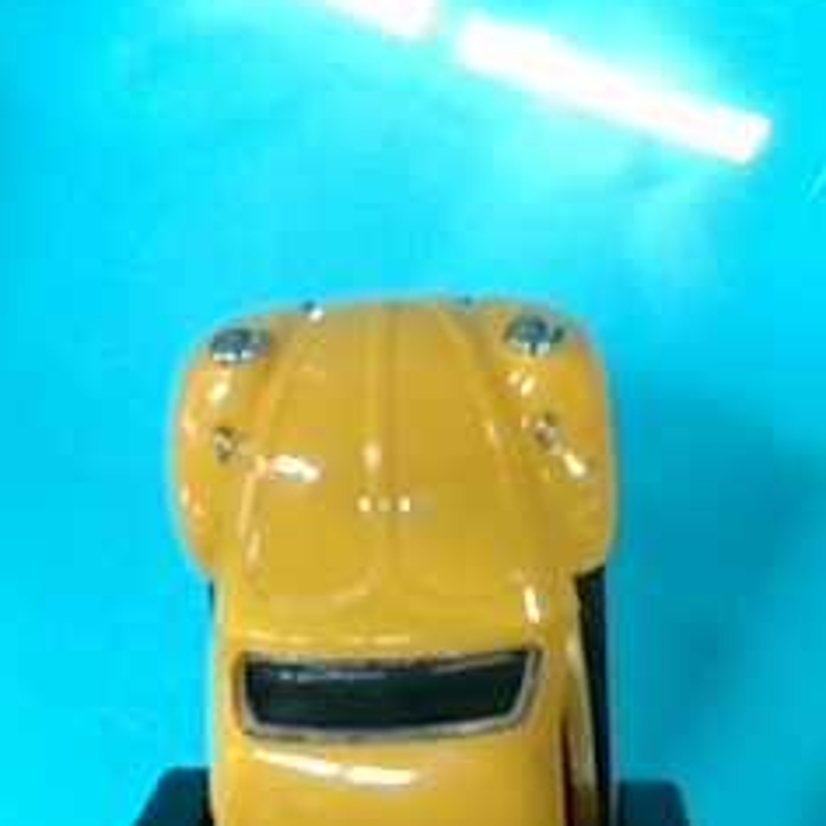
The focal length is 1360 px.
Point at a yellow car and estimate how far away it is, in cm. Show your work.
Location: (390, 467)
Edge pixels: (211, 755), (602, 745)
Size in the image = √((602 - 211)² + (755 - 745)²) = 391 px
Physical size ≈ 4.1 cm
Depth = focal length · physical size / size in the image = 1360 · 4.1 / 391 = 14.3 cm
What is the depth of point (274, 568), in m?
0.138
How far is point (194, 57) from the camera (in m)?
0.301
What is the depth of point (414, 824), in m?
0.132
